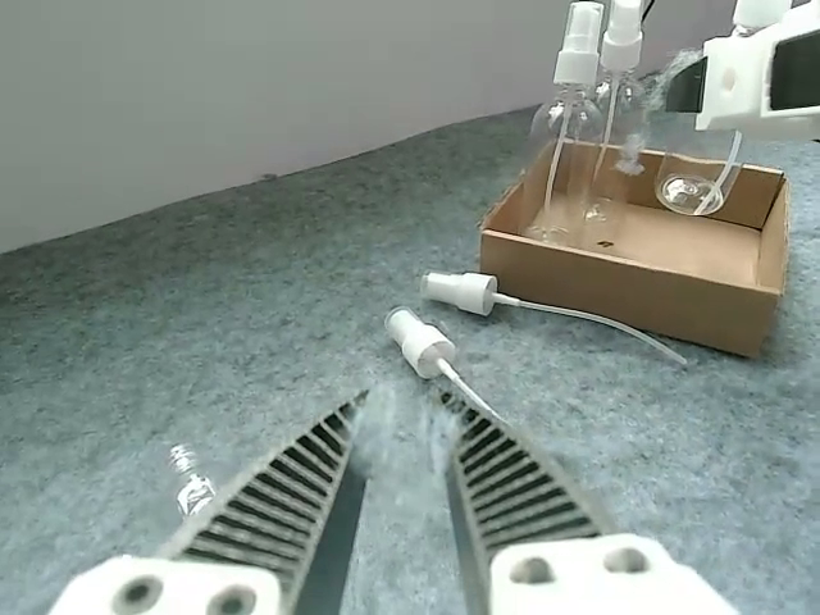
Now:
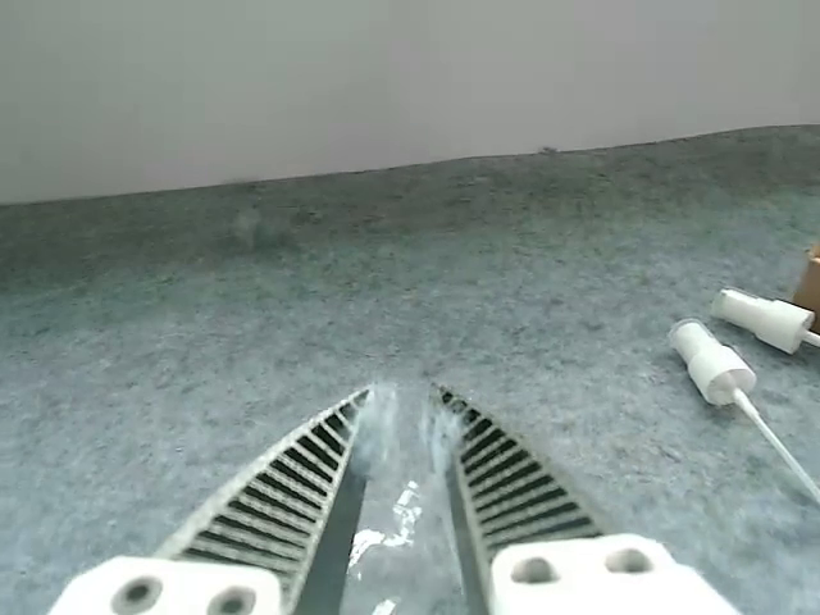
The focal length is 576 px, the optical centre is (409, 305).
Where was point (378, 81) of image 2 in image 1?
[58, 138]
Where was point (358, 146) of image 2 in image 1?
[56, 209]
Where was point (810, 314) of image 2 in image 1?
[491, 278]
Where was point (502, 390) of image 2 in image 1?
[236, 424]
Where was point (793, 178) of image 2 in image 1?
[483, 163]
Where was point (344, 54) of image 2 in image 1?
[8, 117]
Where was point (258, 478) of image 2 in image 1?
on the gripper
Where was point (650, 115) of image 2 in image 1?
[355, 129]
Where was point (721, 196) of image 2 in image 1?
[426, 190]
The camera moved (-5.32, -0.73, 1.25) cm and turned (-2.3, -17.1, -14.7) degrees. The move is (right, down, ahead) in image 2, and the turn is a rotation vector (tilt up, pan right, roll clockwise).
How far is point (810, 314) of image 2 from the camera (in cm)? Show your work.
Match in image 1: (491, 278)
Lens distortion: small
Without the rotation = (491, 278) rotated by (2.3, 17.1, 14.7) degrees = (686, 299)
Shift in x = 686 - 810 = -124 px
Pixels from centre = 686 - 409 = 277 px
Depth = (focal length × move right - pixels from centre × move ahead) / shift = (576 × (-5.32) - 277 × 1.25) / (-124) = (-3064.32 - 346.25) / (-124) = -3410.57 / (-124) = 27.5 cm
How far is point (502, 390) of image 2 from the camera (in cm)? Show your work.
Match in image 1: (236, 424)
Lens distortion: small
Without the rotation = (236, 424) rotated by (2.3, 17.1, 14.7) degrees = (392, 371)
Shift in x = 392 - 502 = -110 px
Pixels from centre = 392 - 409 = -17 px
Depth = (focal length × move right - pixels from centre × move ahead) / shift = (576 × (-5.32) - (-17) × 1.25) / (-110) = (-3064.32 - (-21.25)) / (-110) = -3043.07 / (-110) = 27.7 cm
